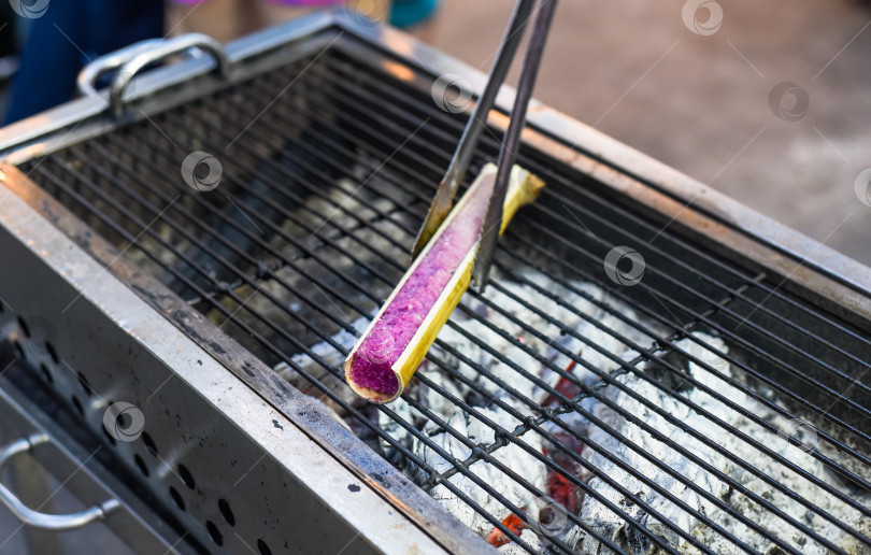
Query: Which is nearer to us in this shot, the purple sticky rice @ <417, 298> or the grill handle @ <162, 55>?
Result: The purple sticky rice.
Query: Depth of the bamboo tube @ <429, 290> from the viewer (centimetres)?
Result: 94.1 centimetres.
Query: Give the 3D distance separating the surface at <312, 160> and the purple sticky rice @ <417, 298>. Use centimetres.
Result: 36.0 centimetres.
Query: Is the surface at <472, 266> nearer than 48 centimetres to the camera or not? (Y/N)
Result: N.
